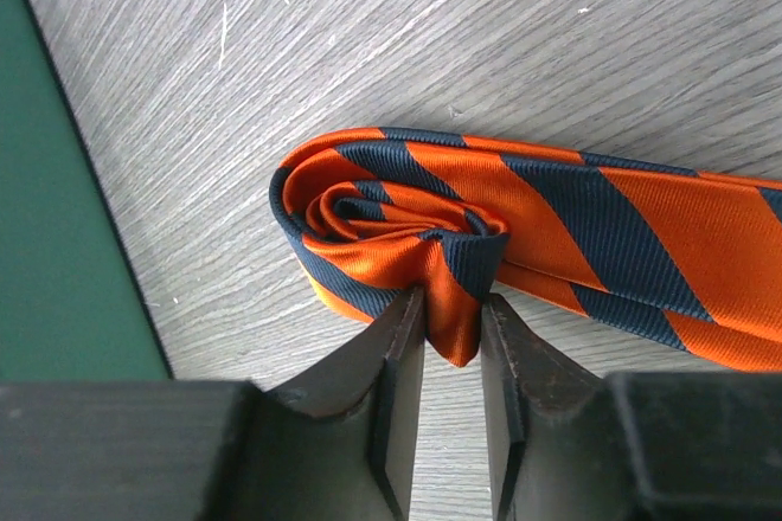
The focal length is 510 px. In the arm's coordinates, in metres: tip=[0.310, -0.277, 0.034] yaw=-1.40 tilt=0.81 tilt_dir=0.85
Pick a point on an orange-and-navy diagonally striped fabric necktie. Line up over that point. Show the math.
Orange-and-navy diagonally striped fabric necktie: pixel (774, 275)
Spot straight below the gripper: (478, 283)
Gap right in the image ≈ 0.079 m
Gap up in the image ≈ 0.021 m
Image right, in the arm's axes = (cos(yaw), sin(yaw)) = (cos(-1.40), sin(-1.40)) = (0.170, -0.985)
Image up, in the arm's axes = (-sin(yaw), cos(yaw)) = (0.985, 0.170)
Move = gap right × image right + gap up × image up = 0.079 × (0.170, -0.985) + 0.021 × (0.985, 0.170) = (0.034, -0.074) m
Target = tip + move = (0.310, -0.277) + (0.034, -0.074) = (0.344, -0.351) m
Distance to move = √(0.034² + (-0.074)²) = 0.081 m
Lined up before the move (within 0.02 m)? 0.081 ≥ 0.02, so no
